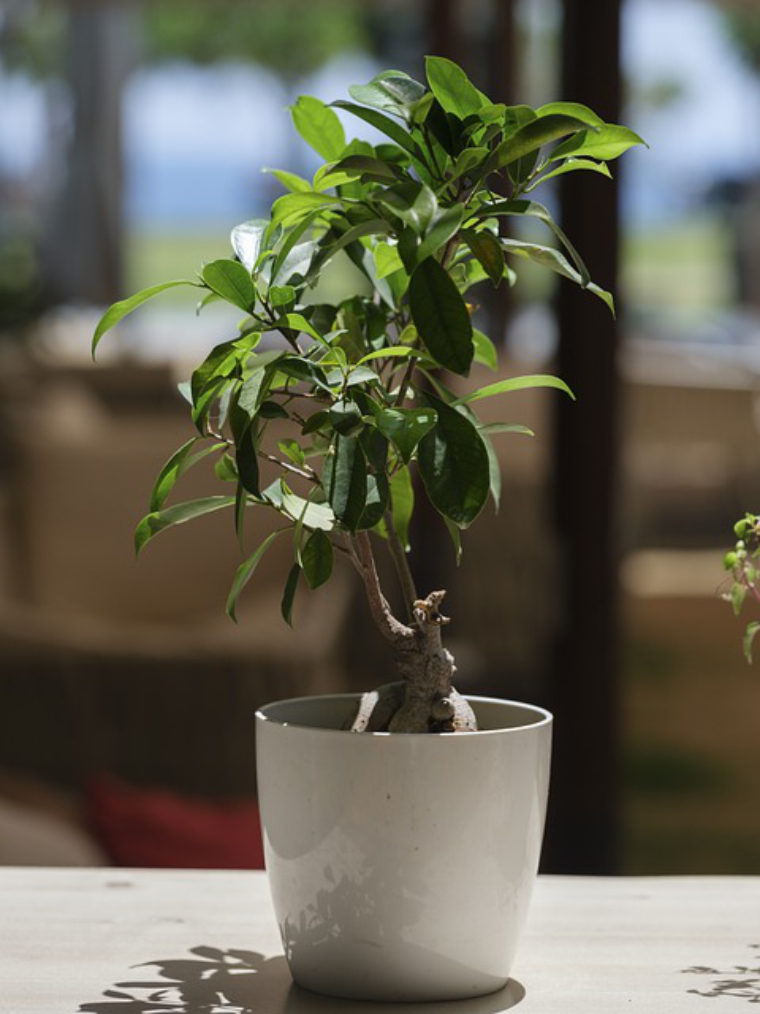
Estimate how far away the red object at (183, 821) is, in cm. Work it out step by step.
Endpoints: (88, 821), (259, 829)
Actual size: about 14.4 cm
Size in pixels = sqrt((259 - 88)^2 + (829 - 821)^2) = 171 px
Focal length: about 2710 px
Distance from the camera = focal length * actual size / size in pixels = 2710 * 14.4 / 171 = 228.2 cm
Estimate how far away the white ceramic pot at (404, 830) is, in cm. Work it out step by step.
Endpoints: (360, 695), (360, 999)
Actual size: about 13.7 cm
Size in pixels = 999 - 695 = 304 px
Distance from the camera = focal length * actual size / size in pixels = 2710 * 13.7 / 304 = 122.1 cm
